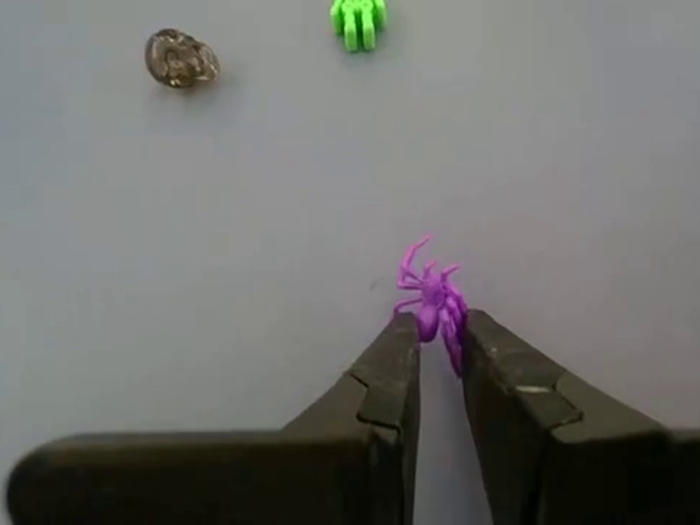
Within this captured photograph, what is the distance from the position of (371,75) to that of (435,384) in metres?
0.112

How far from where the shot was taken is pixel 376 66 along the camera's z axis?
0.170 metres

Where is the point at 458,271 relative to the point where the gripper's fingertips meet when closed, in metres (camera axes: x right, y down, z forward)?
(0.011, -0.016, 0.022)

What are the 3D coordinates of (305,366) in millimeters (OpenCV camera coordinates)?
(-11, 27, 124)

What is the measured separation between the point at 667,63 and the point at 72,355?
20.9 cm

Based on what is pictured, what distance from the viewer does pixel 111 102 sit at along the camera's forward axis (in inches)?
7.00

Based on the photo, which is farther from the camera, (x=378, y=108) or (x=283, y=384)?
(x=378, y=108)

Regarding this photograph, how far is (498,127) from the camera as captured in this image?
0.496 ft

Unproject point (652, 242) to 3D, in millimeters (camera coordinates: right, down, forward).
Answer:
(85, -6, 126)

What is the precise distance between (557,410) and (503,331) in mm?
30

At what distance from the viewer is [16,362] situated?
0.135 meters

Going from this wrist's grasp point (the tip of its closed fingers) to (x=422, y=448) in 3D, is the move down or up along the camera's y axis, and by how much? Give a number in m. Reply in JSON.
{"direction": "down", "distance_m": 0.023}

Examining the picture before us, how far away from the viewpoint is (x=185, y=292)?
138 mm

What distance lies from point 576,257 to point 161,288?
0.118 m

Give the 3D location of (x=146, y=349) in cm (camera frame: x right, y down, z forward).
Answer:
(-5.4, 2.3, 13.2)

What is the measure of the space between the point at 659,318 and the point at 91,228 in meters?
0.166

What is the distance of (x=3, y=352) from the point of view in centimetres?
13.7

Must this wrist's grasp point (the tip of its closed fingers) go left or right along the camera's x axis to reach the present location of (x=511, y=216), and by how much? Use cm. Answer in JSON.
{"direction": "right", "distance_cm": 2.8}

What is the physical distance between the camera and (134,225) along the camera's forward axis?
5.94 inches

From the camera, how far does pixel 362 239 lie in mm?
138

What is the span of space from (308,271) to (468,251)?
0.046 meters

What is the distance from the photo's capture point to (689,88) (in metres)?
0.149

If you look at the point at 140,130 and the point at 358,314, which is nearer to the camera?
the point at 358,314

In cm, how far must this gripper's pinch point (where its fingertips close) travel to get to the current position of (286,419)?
4.1

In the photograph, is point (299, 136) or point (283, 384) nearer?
point (283, 384)
